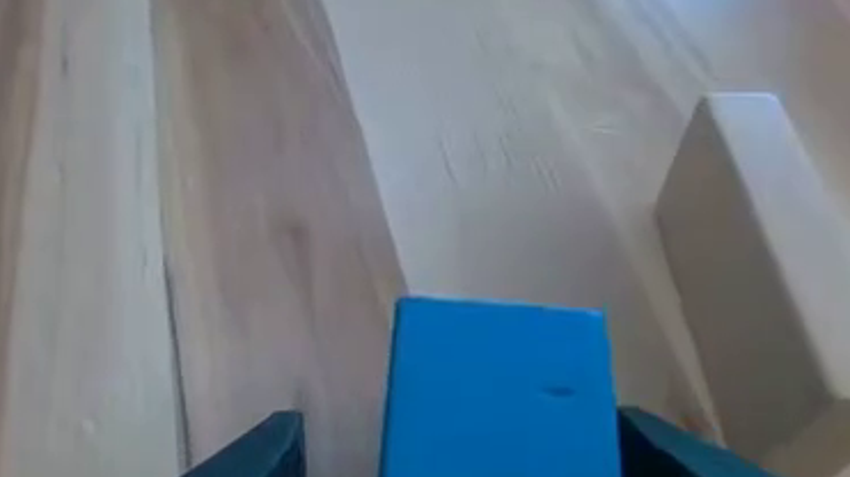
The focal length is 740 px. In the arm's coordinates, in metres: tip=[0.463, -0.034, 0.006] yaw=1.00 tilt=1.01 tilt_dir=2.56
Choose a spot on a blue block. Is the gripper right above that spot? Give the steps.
Blue block: at (493, 439)
Where the gripper would land: (465, 441)
Error right in the picture ≈ 0.002 m
Error up in the picture ≈ -0.008 m
Picture right, in the arm's axes = (cos(yaw), sin(yaw)) = (cos(1.00), sin(1.00)) = (0.540, 0.841)
Picture up, in the arm's axes = (-sin(yaw), cos(yaw)) = (-0.841, 0.540)
Move = error right × picture right + error up × picture up = 0.002 × (0.540, 0.841) + (-0.008) × (-0.841, 0.540) = (0.008, -0.003) m
Goal = tip + move = (0.463, -0.034) + (0.008, -0.003) = (0.471, -0.037) m
Distance to move = √(0.008² + (-0.003)²) = 0.009 m
Lined up (within 0.02 m)? 0.009 < 0.02, so yes
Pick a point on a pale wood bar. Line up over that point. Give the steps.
Pale wood bar: at (784, 276)
Where the gripper would land: (465, 441)
Error right in the picture ≈ 0.047 m
Error up in the picture ≈ 0.019 m
Picture right, in the arm's axes = (cos(yaw), sin(yaw)) = (cos(1.00), sin(1.00)) = (0.540, 0.841)
Picture up, in the arm's axes = (-sin(yaw), cos(yaw)) = (-0.841, 0.540)
Move = error right × picture right + error up × picture up = 0.047 × (0.540, 0.841) + 0.019 × (-0.841, 0.540) = (0.009, 0.050) m
Goal = tip + move = (0.463, -0.034) + (0.009, 0.050) = (0.472, 0.016) m
Distance to move = √(0.009² + 0.050²) = 0.051 m
Lined up before the move (within 0.02 m)? 0.051 ≥ 0.02, so no
